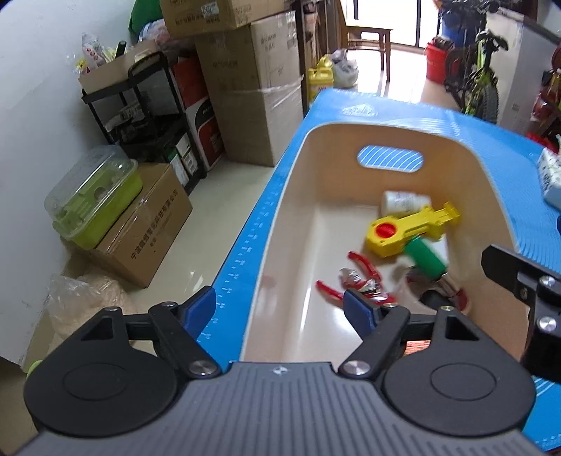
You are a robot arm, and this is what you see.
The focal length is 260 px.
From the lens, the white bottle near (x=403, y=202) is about 28.8 cm away.
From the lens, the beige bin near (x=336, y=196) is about 33.7 cm away.
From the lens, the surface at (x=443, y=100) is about 137.9 cm away.
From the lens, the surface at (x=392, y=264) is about 27.5 cm away.
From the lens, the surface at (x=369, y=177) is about 31.3 cm away.
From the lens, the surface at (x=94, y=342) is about 5.8 cm away.
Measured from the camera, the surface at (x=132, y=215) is 70.9 cm away.
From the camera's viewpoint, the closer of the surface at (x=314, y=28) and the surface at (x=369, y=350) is the surface at (x=369, y=350).
